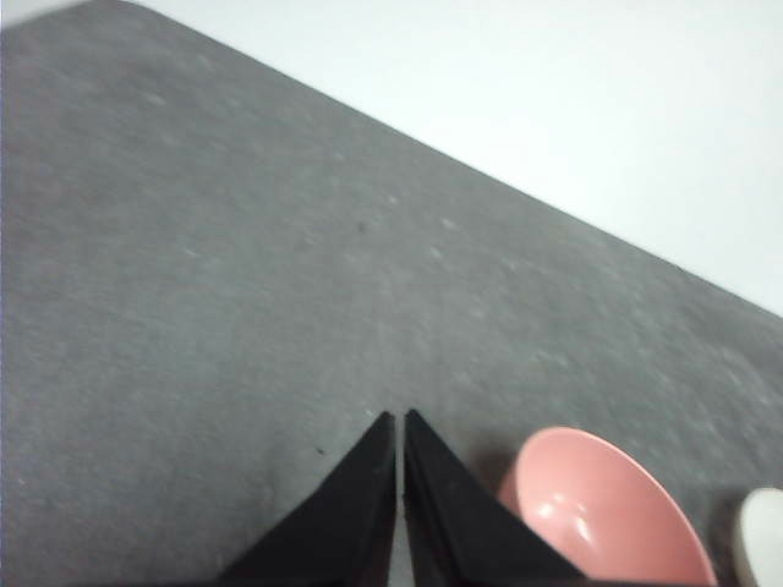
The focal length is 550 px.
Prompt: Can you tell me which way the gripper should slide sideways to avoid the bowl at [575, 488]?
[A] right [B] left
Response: [B] left

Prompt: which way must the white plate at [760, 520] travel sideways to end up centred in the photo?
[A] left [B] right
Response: [A] left

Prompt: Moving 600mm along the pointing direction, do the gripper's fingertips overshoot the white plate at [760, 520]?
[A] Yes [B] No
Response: [A] Yes

